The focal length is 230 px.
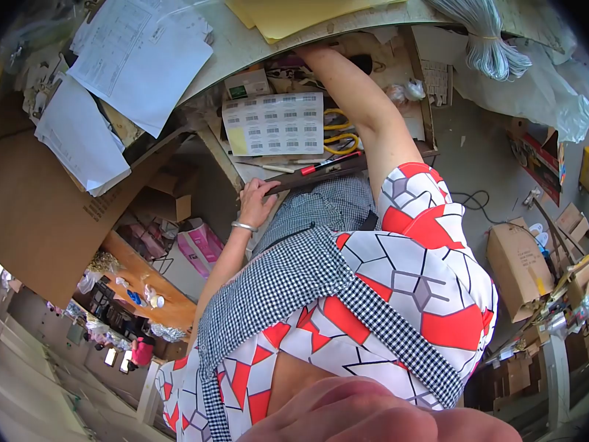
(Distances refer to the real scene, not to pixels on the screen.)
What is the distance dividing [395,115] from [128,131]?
487 millimetres

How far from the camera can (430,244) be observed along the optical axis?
0.164 meters

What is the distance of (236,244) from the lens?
0.456 metres

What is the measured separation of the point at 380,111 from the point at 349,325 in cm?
25.2

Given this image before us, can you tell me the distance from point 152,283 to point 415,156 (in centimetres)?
146.8

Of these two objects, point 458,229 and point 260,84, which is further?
point 260,84

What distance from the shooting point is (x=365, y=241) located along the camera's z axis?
0.685 ft

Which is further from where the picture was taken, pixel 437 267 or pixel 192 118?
pixel 192 118

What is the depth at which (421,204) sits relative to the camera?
0.189 m

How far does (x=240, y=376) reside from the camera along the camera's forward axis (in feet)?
0.579

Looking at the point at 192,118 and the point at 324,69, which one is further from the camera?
the point at 192,118

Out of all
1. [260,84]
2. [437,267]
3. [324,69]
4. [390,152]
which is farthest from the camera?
[260,84]

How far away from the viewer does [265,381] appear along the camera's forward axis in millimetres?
165

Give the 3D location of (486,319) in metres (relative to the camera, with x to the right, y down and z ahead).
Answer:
(0.156, 0.075, 0.121)

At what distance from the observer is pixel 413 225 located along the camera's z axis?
0.598 feet

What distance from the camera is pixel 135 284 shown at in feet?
3.970

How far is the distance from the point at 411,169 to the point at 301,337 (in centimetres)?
19.4

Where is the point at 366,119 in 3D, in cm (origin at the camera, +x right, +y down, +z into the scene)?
(9.7, -13.8, 27.5)

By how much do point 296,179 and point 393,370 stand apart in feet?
1.500

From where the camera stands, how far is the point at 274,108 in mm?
423

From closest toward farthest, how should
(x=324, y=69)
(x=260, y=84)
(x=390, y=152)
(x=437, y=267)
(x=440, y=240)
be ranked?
(x=437, y=267), (x=440, y=240), (x=390, y=152), (x=324, y=69), (x=260, y=84)

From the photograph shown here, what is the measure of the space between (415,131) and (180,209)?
1.140m

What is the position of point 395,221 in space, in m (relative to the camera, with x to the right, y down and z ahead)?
(0.096, -0.001, 0.201)
